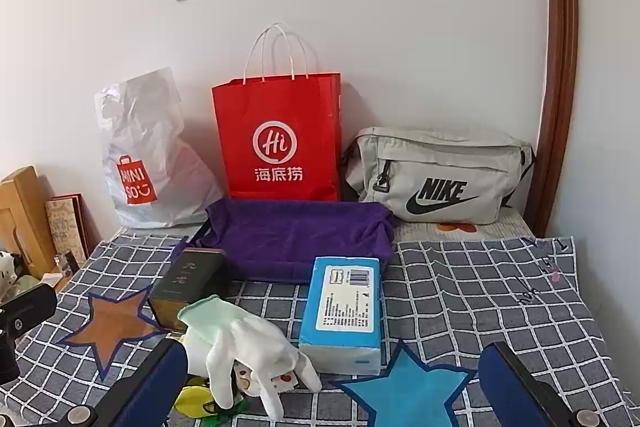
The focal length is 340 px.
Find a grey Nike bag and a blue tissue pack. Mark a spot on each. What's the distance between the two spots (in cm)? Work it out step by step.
Grey Nike bag: pixel (461, 174), depth ≈ 62.1 cm
Blue tissue pack: pixel (340, 336), depth ≈ 36.7 cm
Offset across the image ≈ 33.3 cm
Depth offset = 62.1 − 36.7 = 25.4 cm
Total distance = √(offset across the image² + depth offset²) = √(33.3² + 25.4²) = 41.9 cm
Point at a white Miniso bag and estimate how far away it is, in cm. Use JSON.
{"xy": [158, 180], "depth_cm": 58.6}
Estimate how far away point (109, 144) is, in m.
0.552
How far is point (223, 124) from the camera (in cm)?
61.5
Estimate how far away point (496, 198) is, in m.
0.637
